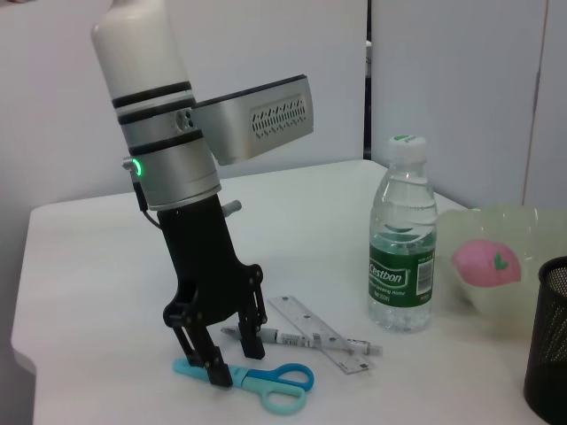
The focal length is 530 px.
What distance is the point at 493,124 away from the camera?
721 mm

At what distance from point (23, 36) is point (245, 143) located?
0.596 meters

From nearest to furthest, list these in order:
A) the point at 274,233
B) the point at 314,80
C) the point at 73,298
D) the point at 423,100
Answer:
the point at 73,298 → the point at 274,233 → the point at 423,100 → the point at 314,80

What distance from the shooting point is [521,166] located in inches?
27.13

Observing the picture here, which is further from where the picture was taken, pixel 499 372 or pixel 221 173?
pixel 221 173

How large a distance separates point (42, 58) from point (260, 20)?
0.346 m

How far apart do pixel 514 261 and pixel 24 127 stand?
0.714 meters

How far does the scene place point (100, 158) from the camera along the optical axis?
896 mm

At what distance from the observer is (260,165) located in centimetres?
99.7

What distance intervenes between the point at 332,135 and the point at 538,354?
0.686 metres

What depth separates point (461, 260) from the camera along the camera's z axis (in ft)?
1.747

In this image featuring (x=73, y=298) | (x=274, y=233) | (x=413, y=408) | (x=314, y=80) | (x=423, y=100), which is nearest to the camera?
(x=413, y=408)

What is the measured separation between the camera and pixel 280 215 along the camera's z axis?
0.792 metres

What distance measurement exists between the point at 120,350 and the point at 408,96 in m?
0.628

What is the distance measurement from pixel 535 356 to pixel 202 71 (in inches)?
27.29

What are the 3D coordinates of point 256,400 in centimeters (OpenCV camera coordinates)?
(-2.6, 14.7, 42.5)

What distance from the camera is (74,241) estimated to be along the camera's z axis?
0.727m

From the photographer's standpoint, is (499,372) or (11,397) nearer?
(499,372)

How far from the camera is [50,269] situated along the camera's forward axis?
25.53 inches

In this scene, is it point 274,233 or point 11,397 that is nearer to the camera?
point 274,233

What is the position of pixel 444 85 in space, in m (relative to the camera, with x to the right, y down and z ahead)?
(0.231, -0.192, 0.806)

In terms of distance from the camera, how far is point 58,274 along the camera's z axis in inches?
25.02

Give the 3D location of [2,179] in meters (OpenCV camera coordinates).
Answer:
(-0.443, -0.053, 0.834)
